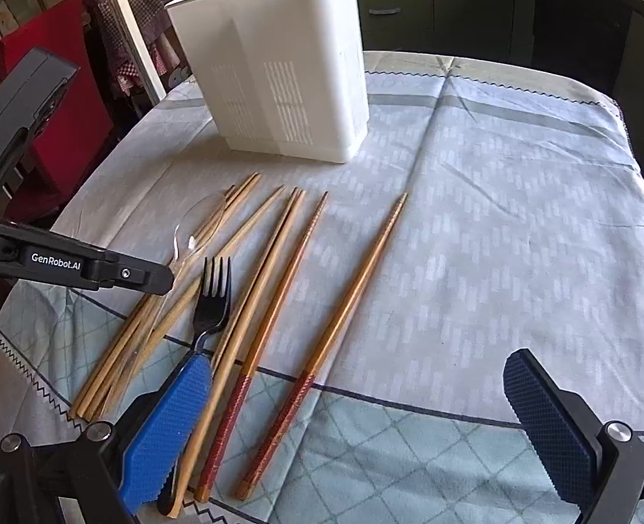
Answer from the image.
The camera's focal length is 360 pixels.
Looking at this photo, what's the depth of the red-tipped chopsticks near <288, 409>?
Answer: around 7.2 inches
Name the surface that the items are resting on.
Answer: A table covered with a patterned tablecloth.
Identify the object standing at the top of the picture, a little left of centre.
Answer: It is a white plastic container with rows of slots in its sides.
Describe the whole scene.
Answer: Several wooden chopsticks, some with red ends, lie on a cloth-covered table beside a fork and a clear plastic spoon. A white plastic container stands behind them, and black gripper parts with blue pads reach in from the lower edges. Another robot arm extends in from the left, and something red is visible in the background.
